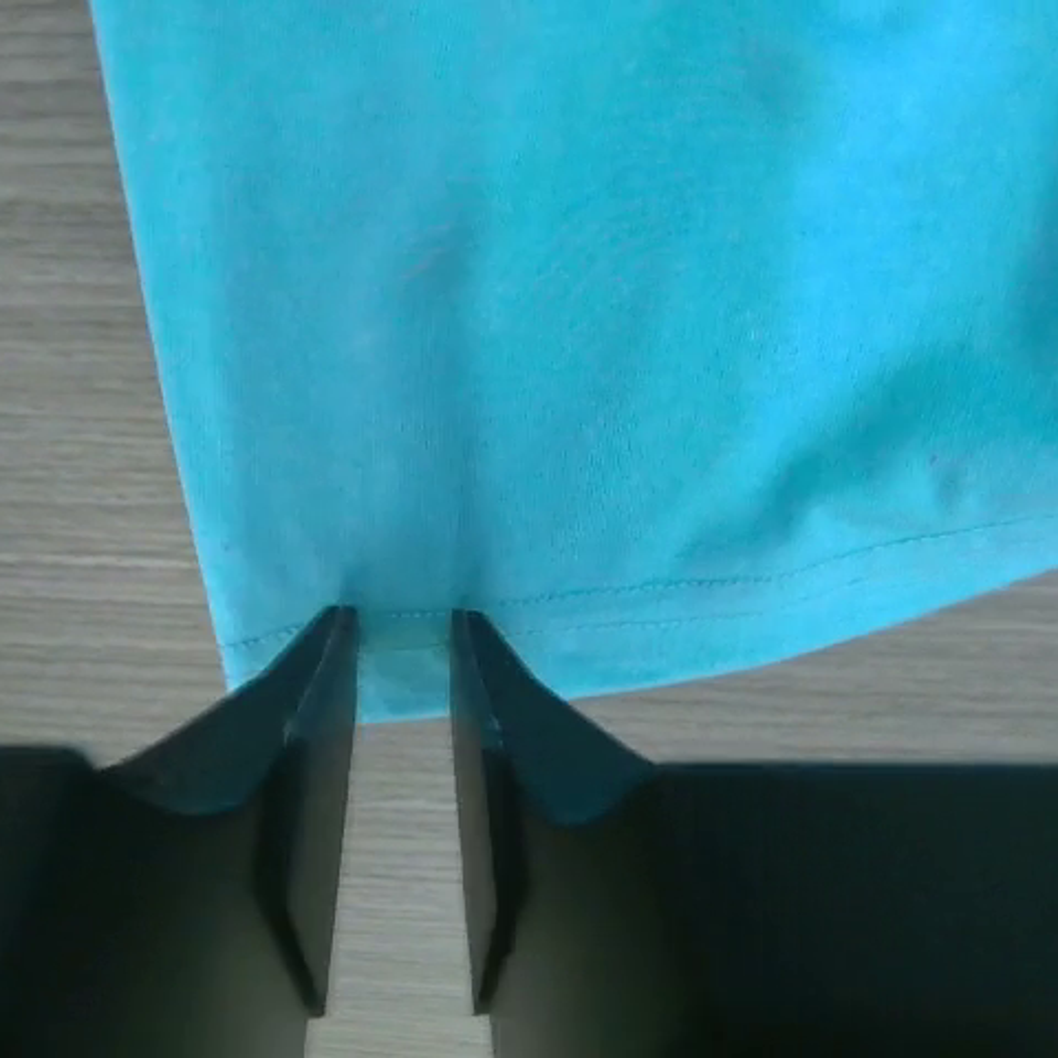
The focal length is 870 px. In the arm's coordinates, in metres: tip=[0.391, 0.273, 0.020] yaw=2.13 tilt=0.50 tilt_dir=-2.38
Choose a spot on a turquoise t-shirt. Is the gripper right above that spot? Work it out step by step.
Turquoise t-shirt: pixel (666, 336)
Spot straight below the gripper: (399, 624)
Gap right in the picture: about 0.040 m
Gap up in the picture: about 0.051 m
Picture right, in the arm's axes = (cos(yaw), sin(yaw)) = (cos(2.13), sin(2.13)) = (-0.531, 0.848)
Picture up, in the arm's axes = (-sin(yaw), cos(yaw)) = (-0.848, -0.531)
Move = gap right * picture right + gap up * picture up = 0.040 * (-0.531, 0.848) + 0.051 * (-0.848, -0.531) = (-0.064, 0.007) m
New position = tip + move = (0.391, 0.273) + (-0.064, 0.007) = (0.327, 0.280) m
Distance to move = sqrt((-0.064)^2 + 0.007^2) = 0.064 m
Lined up (within 0.02 m)? 0.064 >= 0.02, so no
